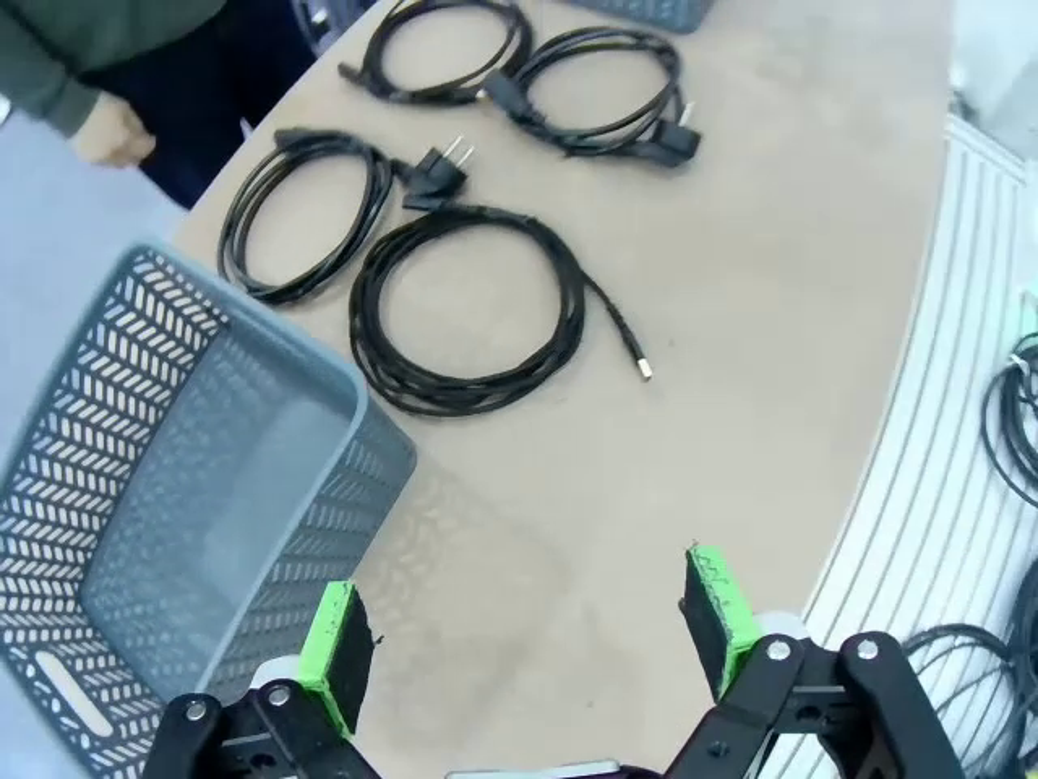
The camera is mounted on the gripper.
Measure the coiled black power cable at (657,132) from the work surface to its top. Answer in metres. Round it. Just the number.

0.04

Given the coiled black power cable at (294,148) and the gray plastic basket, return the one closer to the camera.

gray plastic basket

